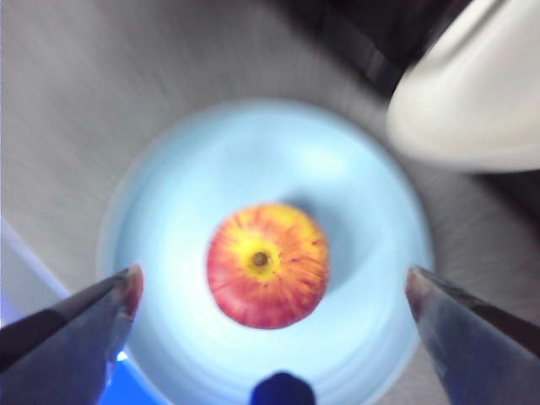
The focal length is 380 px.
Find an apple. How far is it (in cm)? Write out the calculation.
Location: (267, 269)
Endpoints: (267, 204), (267, 328)
Size in pixels = 328 − 204 = 124 px
True size ≈ 6.2 cm
Depth = focal length × true size / size in pixels = 380 × 6.2 / 124 = 19.0 cm
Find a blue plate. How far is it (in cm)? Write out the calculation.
Location: (231, 158)
Endpoints: (101, 252), (431, 252)
Size in pixels = 431 − 101 = 330 px
True size ≈ 21.8 cm
Depth = focal length × true size / size in pixels = 380 × 21.8 / 330 = 25.1 cm
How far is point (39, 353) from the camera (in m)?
0.062
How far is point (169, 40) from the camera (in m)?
0.270
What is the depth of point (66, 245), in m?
0.267
